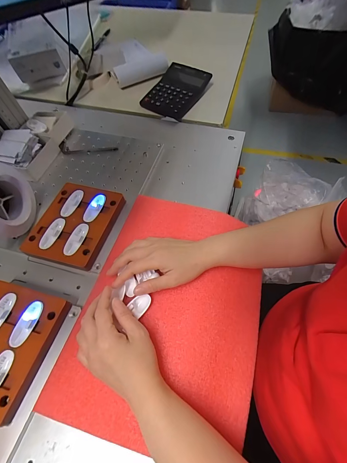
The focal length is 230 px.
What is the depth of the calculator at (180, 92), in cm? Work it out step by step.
Edge pixels: (140, 105), (212, 75)
True size ≈ 20.2 cm
Size in the image = √((212 − 140)² + (105 − 75)²) = 78 px
Distance from the camera = focal length × true size ÷ size in the image = 230 × 20.2 ÷ 78 = 59.6 cm
